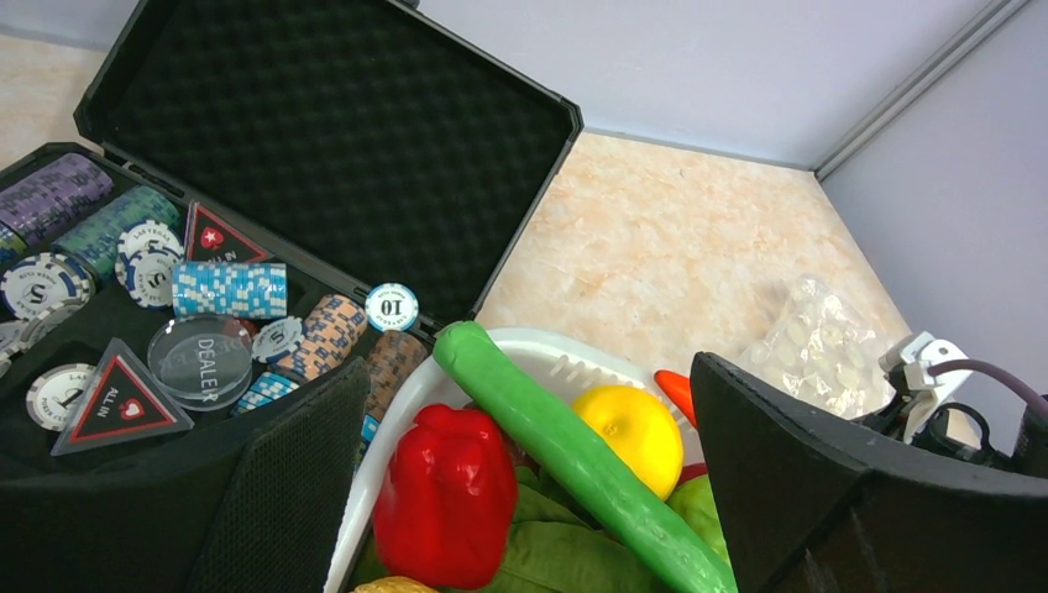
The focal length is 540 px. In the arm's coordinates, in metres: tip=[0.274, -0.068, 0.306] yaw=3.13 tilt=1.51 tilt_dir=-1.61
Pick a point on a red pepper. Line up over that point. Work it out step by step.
Red pepper: pixel (445, 503)
Spot straight below the gripper: (433, 490)
Error right in the picture ≈ 0.007 m
Error up in the picture ≈ -0.004 m
Picture right, in the arm's axes = (cos(yaw), sin(yaw)) = (cos(3.13), sin(3.13)) = (-1.000, 0.012)
Picture up, in the arm's axes = (-sin(yaw), cos(yaw)) = (-0.012, -1.000)
Move = error right × picture right + error up × picture up = 0.007 × (-1.000, 0.012) + (-0.004) × (-0.012, -1.000) = (-0.007, 0.004) m
Target = tip + move = (0.274, -0.068) + (-0.007, 0.004) = (0.267, -0.064) m
Distance to move = √((-0.007)² + 0.004²) = 0.008 m
Lined up already (within 0.02 m)? 0.008 < 0.02, so yes
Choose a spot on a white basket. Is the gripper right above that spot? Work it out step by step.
White basket: pixel (561, 363)
Spot straight below the gripper: (433, 490)
Error right in the picture ≈ 0.077 m
Error up in the picture ≈ 0.093 m
Picture right, in the arm's axes = (cos(yaw), sin(yaw)) = (cos(3.13), sin(3.13)) = (-1.000, 0.012)
Picture up, in the arm's axes = (-sin(yaw), cos(yaw)) = (-0.012, -1.000)
Move = error right × picture right + error up × picture up = 0.077 × (-1.000, 0.012) + 0.093 × (-0.012, -1.000) = (-0.078, -0.092) m
Target = tip + move = (0.274, -0.068) + (-0.078, -0.092) = (0.196, -0.160) m
Distance to move = √((-0.078)² + (-0.092)²) = 0.121 m
Lined up (within 0.02 m)? 0.121 ≥ 0.02, so no
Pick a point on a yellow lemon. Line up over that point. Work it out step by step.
Yellow lemon: pixel (621, 410)
Spot straight below the gripper: (433, 490)
Error right in the picture ≈ 0.100 m
Error up in the picture ≈ 0.053 m
Picture right, in the arm's axes = (cos(yaw), sin(yaw)) = (cos(3.13), sin(3.13)) = (-1.000, 0.012)
Picture up, in the arm's axes = (-sin(yaw), cos(yaw)) = (-0.012, -1.000)
Move = error right × picture right + error up × picture up = 0.100 × (-1.000, 0.012) + 0.053 × (-0.012, -1.000) = (-0.101, -0.052) m
Target = tip + move = (0.274, -0.068) + (-0.101, -0.052) = (0.173, -0.120) m
Distance to move = √((-0.101)² + (-0.052)²) = 0.114 m
Lined up already (within 0.02 m)? 0.114 ≥ 0.02, so no
